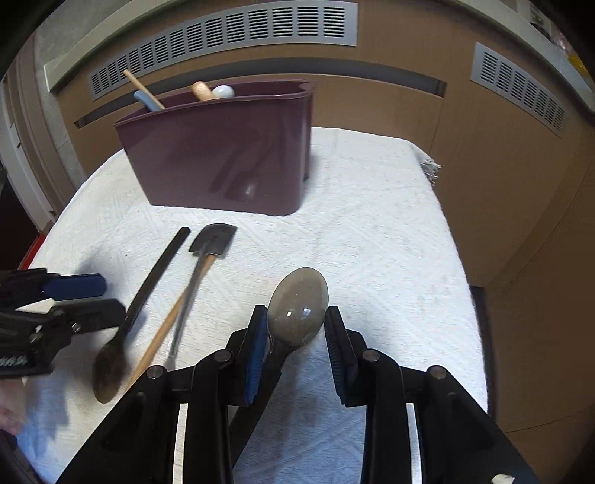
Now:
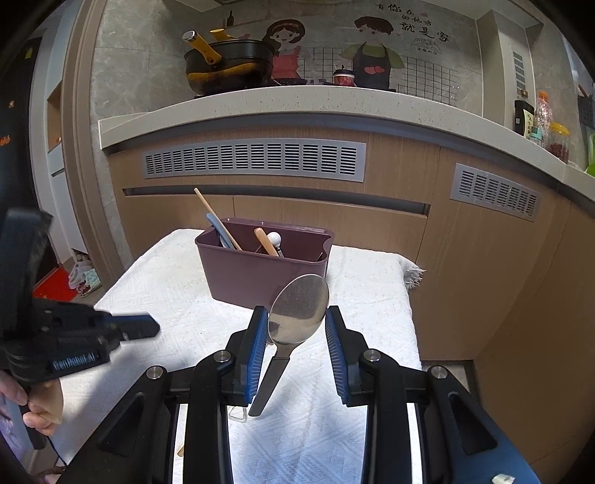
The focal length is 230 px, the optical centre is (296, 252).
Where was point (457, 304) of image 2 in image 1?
[476, 217]
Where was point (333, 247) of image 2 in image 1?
[317, 127]
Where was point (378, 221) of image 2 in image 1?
[379, 96]
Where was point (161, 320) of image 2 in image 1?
[87, 249]
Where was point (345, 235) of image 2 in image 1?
[335, 115]
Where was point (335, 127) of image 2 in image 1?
out of view
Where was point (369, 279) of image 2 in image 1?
[374, 163]
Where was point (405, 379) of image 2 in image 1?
on the gripper
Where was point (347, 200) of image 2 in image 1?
[335, 70]
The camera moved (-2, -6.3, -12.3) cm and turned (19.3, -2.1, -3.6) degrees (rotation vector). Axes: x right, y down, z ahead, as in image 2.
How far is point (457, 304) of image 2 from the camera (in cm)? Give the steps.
Same point in image 1: (476, 217)
Lens distortion: too large to triangulate
Depth ≈ 50.9 cm
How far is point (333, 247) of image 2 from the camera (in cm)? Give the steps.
Same point in image 1: (317, 127)
Lens distortion: too large to triangulate
Depth ≈ 50.2 cm
